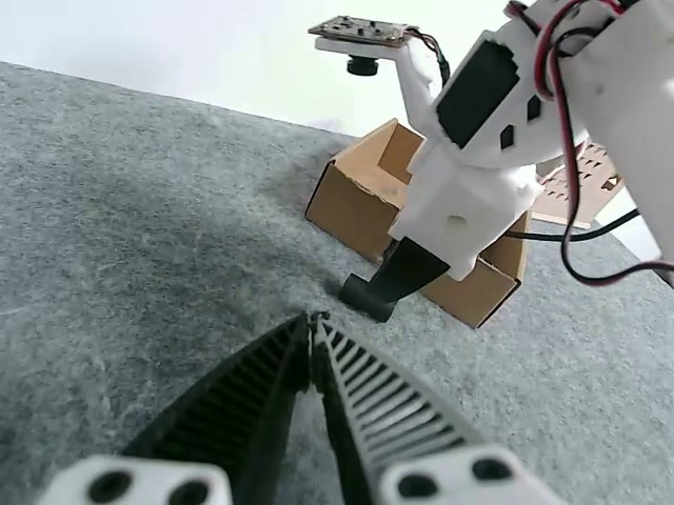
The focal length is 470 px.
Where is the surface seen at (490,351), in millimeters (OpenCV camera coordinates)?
(103, 67, 321)

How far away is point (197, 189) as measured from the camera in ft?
1.05

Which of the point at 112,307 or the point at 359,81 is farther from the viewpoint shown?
the point at 359,81

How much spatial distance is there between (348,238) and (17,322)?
8.05 inches

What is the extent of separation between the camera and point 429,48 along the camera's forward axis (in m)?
0.19

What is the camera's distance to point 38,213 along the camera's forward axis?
0.25 metres

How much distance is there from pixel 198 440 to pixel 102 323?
152 millimetres

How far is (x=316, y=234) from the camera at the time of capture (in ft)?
1.12

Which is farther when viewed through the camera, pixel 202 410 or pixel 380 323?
pixel 380 323

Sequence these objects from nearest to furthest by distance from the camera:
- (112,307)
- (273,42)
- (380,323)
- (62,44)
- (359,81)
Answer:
(112,307) < (380,323) < (62,44) < (273,42) < (359,81)

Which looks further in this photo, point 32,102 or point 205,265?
point 32,102

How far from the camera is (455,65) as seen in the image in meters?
0.49

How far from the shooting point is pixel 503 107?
17.9 cm

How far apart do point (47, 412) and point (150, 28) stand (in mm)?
296

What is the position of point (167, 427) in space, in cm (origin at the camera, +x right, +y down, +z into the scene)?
(-3.1, 3.2, 8.8)

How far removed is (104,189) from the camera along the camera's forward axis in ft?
0.93

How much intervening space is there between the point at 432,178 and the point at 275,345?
0.11 metres

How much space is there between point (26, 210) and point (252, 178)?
15.3 cm

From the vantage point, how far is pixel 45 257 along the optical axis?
0.750 ft

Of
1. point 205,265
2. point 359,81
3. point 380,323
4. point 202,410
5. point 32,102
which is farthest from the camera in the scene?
point 359,81

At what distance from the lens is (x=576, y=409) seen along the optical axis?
311 millimetres

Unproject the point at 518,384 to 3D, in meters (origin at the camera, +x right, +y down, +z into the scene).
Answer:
(0.117, 0.085, 0.307)

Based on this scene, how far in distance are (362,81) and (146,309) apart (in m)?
0.33
